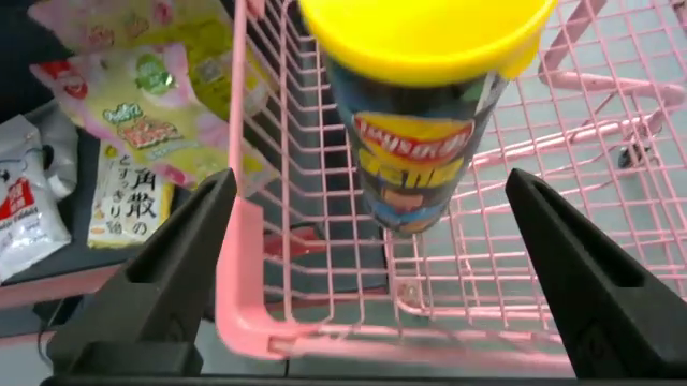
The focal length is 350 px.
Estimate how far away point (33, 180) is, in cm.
50.2
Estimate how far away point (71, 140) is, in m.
0.56
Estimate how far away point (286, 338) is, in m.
0.16
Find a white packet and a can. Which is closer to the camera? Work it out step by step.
White packet: at (34, 235), depth ≈ 50.1 cm
Can: at (421, 73), depth ≈ 8.3 cm
Depths: 8.3 < 50.1
Closer to the camera: can
